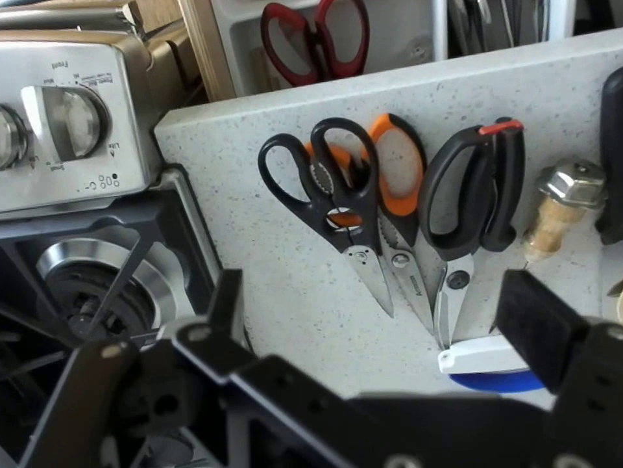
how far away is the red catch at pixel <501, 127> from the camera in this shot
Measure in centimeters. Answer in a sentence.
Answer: From the viewpoint of this photo, the red catch at pixel <501, 127> is 31.2 centimeters away.
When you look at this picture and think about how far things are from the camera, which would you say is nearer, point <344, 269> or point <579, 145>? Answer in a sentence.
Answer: In the depth comparison of point <344, 269> and point <579, 145>, the closer one is point <579, 145>.
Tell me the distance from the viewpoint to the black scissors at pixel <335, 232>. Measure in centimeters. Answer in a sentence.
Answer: The distance from the camera to the black scissors at pixel <335, 232> comes out to 37.3 centimeters.
